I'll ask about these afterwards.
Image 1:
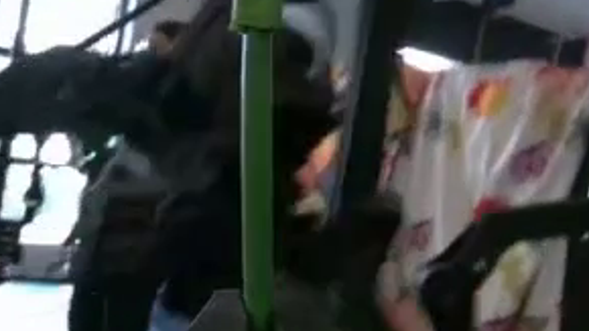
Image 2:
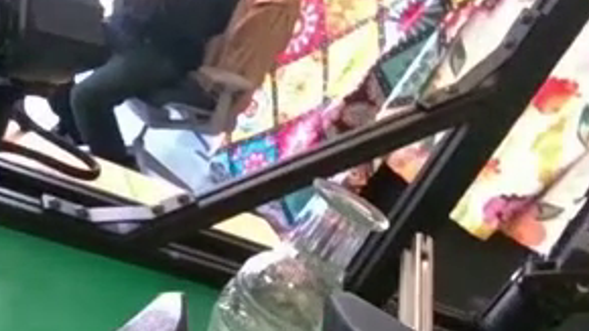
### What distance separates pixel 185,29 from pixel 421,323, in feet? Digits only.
6.6

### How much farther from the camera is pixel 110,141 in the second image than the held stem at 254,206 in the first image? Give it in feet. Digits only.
7.8

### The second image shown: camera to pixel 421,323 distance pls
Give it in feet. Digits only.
1.8

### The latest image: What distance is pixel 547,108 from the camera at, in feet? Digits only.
7.8

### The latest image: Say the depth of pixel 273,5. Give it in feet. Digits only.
8.7

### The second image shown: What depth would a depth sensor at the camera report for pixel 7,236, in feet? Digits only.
1.3

